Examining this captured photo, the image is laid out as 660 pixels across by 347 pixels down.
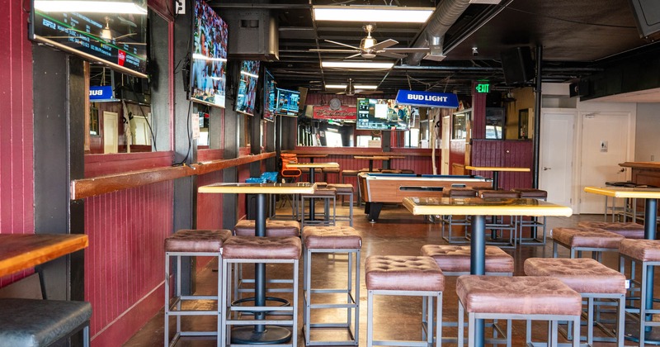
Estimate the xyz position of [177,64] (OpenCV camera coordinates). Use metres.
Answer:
(-1.35, -0.96, 4.86)

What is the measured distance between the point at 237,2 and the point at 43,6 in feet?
13.7

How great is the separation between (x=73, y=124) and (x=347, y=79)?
34.8 feet

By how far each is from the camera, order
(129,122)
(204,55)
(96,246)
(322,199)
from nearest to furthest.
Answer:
1. (96,246)
2. (204,55)
3. (129,122)
4. (322,199)

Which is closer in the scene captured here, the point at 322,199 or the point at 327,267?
the point at 327,267

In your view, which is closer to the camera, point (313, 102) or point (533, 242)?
point (533, 242)

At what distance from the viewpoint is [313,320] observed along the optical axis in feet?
14.4

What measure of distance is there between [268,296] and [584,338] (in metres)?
2.67

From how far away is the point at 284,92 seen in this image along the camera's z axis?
11938mm

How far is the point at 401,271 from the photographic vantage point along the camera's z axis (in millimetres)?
3037

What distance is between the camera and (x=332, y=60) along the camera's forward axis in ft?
28.9

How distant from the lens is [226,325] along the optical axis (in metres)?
3.65

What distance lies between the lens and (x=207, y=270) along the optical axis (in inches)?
241

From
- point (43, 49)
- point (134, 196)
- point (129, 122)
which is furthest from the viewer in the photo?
point (129, 122)

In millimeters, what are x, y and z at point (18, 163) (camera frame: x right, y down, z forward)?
(-1400, -46, 2457)

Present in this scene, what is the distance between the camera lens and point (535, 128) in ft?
27.0

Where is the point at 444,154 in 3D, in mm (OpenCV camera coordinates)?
(3187, -541, 15250)

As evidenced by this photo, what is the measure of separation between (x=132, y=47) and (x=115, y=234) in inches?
49.1

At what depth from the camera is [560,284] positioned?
9.05 ft

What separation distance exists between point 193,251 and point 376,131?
1269 cm

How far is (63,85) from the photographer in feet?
8.86

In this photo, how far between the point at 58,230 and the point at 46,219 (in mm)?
92

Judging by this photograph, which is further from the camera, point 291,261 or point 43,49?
point 291,261
